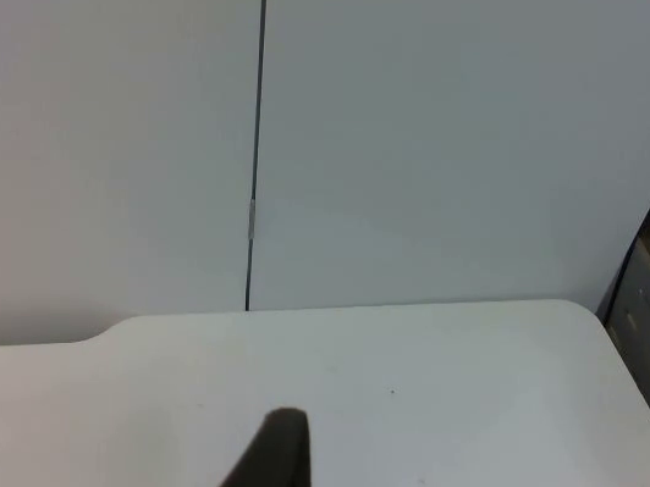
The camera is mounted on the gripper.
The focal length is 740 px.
Taking depth into account, the spot at (545,394) and the spot at (66,425) are 0.443 m apart.
Taking depth into account, the grey partition wall near (441,128) and the spot at (86,381) are 0.389 m apart.
Taking depth into account, the spot at (258,151) and the spot at (445,376) are 0.288 m apart.
Taking depth into account, the spot at (3,15) and the spot at (208,89) are 0.148 m apart.
Depth-wise, the spot at (86,381) exceeds the spot at (3,15) by 0.154 m.
The estimated depth of the spot at (258,151) from the camera is 0.635 m.
The distance from the camera to the grey partition wall near (441,128) is 0.651 m.
